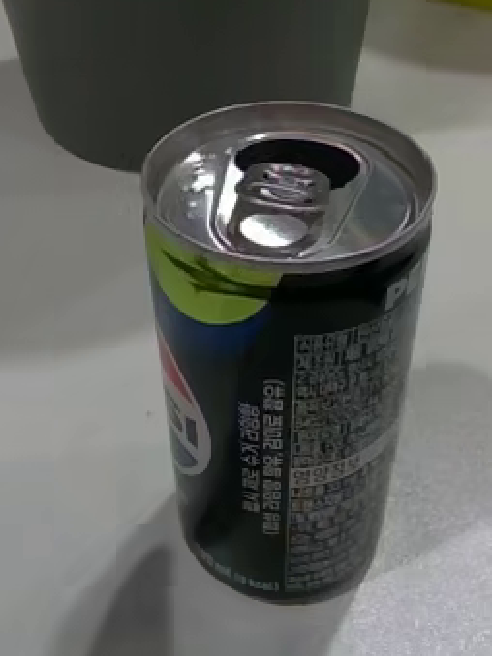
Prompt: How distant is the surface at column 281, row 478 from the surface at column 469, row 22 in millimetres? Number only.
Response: 375

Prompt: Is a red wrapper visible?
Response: no

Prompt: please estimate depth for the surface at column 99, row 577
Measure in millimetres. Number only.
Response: 196

